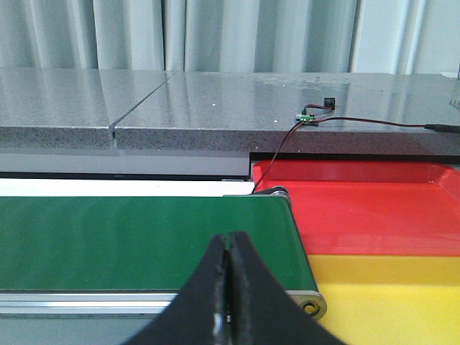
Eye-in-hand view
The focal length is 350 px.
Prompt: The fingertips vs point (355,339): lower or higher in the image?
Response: higher

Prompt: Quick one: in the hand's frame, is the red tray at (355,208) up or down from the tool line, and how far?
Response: 6.8 in down

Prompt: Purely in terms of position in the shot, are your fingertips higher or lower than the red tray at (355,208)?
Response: lower

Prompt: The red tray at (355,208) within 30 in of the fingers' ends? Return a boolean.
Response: true

